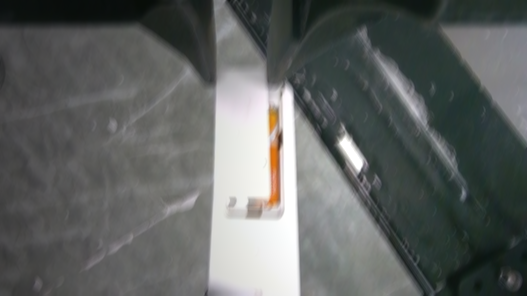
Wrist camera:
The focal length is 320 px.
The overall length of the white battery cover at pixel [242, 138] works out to six centimetres.
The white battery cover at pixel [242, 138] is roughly two centimetres across.
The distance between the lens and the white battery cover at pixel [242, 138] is fourteen centimetres.
